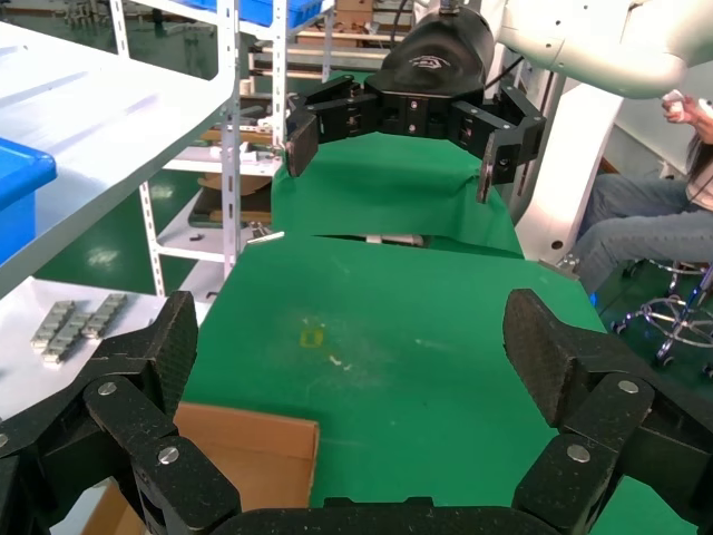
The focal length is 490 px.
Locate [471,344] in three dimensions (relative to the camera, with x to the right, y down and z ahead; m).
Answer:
(0.166, 0.113, 0.721)

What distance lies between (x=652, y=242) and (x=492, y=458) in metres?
1.504

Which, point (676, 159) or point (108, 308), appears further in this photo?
point (676, 159)

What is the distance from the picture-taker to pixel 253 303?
0.748 metres

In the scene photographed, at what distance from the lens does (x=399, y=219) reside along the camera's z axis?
57.60 inches

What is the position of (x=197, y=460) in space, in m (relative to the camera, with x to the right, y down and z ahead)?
(-0.029, 0.035, 0.085)

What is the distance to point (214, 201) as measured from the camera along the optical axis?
2.082 metres

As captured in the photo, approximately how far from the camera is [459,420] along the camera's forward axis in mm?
601

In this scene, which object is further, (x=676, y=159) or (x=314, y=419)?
(x=676, y=159)

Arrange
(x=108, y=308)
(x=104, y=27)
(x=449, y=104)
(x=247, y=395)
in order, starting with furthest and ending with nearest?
(x=104, y=27) → (x=108, y=308) → (x=247, y=395) → (x=449, y=104)

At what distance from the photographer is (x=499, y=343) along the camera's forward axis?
728mm

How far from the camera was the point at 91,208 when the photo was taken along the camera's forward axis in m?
0.408

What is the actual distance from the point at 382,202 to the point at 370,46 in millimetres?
2099

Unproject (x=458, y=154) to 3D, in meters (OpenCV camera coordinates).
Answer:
(0.298, -0.335, 1.470)

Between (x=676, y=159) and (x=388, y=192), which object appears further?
(x=676, y=159)

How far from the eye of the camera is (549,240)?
2.088 m

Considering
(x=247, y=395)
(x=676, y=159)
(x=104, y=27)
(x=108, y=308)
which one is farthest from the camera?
(x=104, y=27)

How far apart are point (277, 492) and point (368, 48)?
2.928m

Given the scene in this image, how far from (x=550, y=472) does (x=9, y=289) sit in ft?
1.156

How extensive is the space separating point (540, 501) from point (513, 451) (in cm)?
54.3

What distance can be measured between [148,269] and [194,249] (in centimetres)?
61.2

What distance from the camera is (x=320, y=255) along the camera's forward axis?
0.882 m

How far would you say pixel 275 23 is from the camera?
4.138ft
